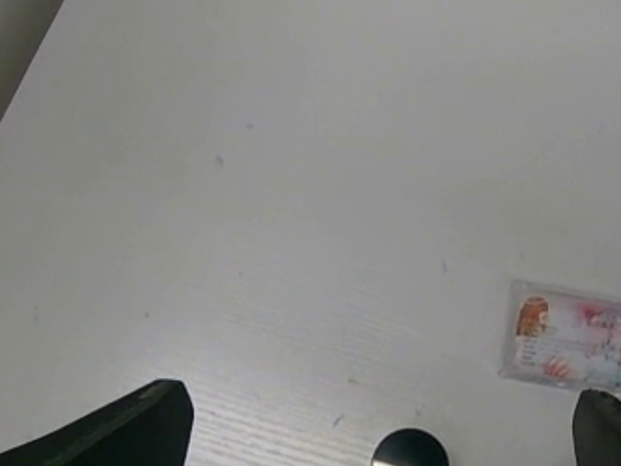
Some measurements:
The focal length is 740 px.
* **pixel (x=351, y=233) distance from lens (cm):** 49.1
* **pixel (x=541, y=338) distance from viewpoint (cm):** 44.9
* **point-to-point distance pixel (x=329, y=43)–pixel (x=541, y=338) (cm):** 25.9
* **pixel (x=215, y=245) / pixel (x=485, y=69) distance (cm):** 22.7
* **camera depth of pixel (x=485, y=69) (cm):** 52.7
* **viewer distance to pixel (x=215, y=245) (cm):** 49.7
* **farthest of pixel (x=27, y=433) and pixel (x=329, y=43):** pixel (x=329, y=43)
